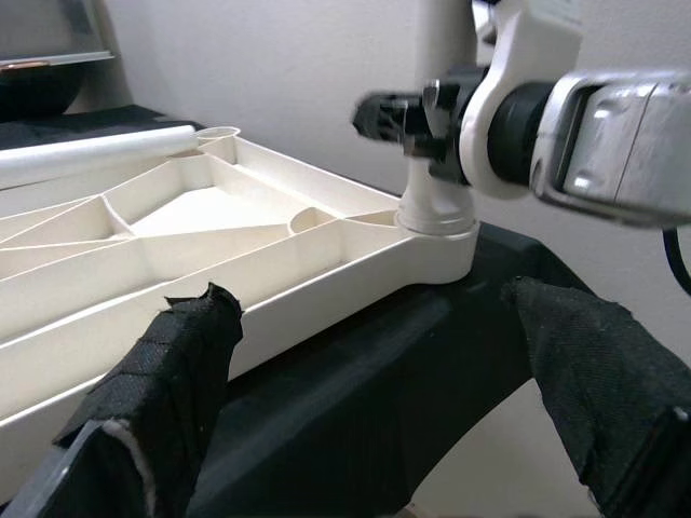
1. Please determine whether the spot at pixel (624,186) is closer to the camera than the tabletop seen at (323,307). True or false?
true
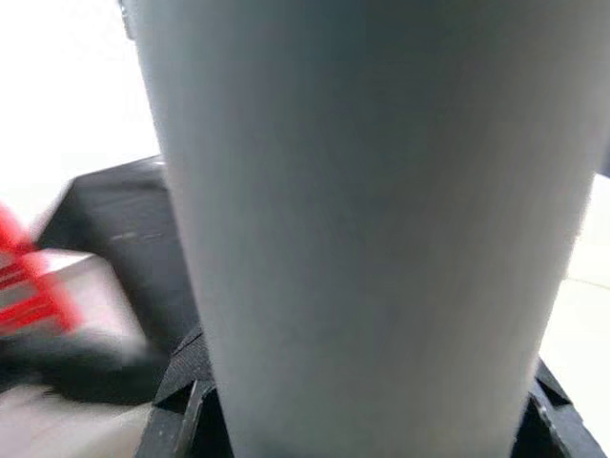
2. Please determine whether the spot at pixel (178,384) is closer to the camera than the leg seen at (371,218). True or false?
false
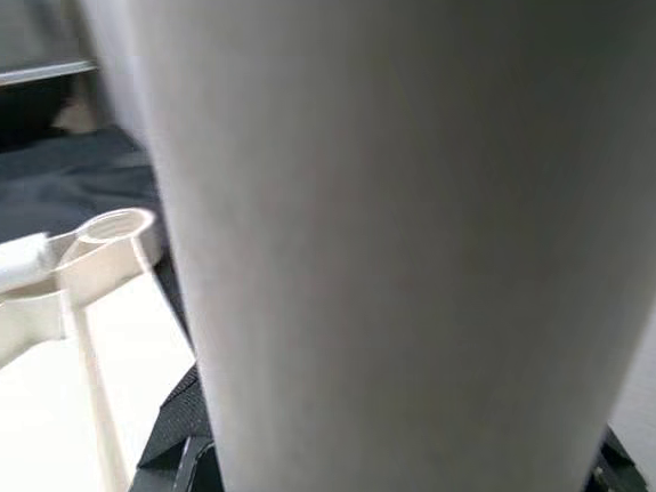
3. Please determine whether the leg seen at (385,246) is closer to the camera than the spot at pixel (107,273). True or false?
true
